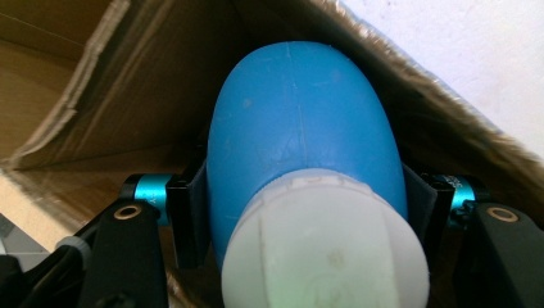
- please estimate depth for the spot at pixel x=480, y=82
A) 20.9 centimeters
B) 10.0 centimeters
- A
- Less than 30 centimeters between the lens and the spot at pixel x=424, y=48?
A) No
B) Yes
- B
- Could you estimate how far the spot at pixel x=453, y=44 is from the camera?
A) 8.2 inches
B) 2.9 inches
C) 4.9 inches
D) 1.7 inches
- A
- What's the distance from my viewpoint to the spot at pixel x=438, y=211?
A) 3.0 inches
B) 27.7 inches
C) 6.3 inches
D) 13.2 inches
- A
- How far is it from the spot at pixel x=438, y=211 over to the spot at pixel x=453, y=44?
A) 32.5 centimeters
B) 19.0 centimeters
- B
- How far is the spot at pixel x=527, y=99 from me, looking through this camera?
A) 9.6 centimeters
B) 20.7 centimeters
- B
